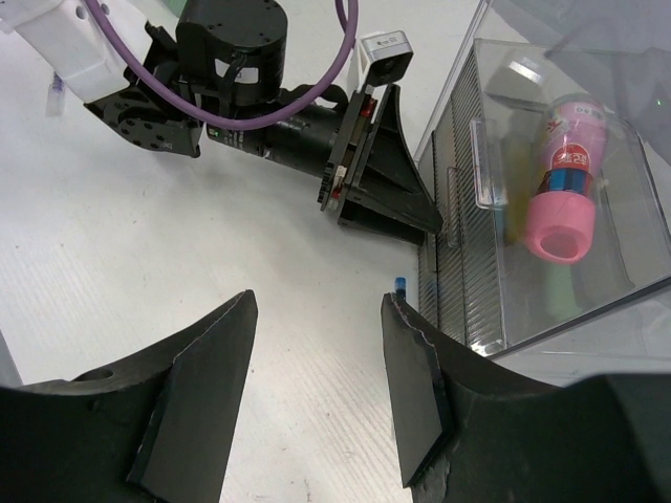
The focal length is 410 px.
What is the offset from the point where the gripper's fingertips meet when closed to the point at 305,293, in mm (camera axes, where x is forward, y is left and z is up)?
(229, 21, -17)

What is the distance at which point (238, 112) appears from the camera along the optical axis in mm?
316

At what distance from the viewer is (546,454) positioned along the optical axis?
1.66 inches

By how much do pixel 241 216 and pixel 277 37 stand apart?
182 millimetres

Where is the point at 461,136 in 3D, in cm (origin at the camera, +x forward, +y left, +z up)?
(30.9, -9.5, 9.1)

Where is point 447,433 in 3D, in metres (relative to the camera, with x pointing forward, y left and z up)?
(0.067, -0.018, -0.029)

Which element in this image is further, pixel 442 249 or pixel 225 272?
pixel 225 272

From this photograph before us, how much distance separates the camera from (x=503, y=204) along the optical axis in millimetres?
256

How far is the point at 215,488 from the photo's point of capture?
0.10 metres

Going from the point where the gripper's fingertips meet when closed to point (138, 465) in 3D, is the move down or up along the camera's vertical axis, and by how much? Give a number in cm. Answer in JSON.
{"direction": "down", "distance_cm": 1.7}

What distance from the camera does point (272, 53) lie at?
27.1cm

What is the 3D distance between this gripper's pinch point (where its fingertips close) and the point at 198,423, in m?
0.07

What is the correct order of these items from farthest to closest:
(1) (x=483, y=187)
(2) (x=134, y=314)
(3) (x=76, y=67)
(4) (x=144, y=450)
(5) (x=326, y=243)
(5) (x=326, y=243) > (2) (x=134, y=314) > (3) (x=76, y=67) > (1) (x=483, y=187) > (4) (x=144, y=450)

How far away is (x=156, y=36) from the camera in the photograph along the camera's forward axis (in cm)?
30.6

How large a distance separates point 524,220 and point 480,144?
0.190ft

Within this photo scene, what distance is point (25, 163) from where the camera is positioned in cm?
40.5

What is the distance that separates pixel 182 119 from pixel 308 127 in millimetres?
97

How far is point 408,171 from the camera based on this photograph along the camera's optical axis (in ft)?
1.07

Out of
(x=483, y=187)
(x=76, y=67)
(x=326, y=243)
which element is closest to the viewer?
(x=483, y=187)

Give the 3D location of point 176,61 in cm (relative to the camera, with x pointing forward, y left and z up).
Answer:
(31.7, 12.4, 15.3)

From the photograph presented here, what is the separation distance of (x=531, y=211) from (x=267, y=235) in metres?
0.23

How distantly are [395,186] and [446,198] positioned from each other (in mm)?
42

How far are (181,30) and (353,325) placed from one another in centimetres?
26.1

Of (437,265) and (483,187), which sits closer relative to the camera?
(483,187)

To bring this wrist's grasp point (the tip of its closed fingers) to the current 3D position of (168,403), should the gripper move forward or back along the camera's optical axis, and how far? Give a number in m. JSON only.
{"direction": "back", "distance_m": 0.076}

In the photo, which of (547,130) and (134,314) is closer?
(547,130)

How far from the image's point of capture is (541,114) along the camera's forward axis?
30.5 centimetres
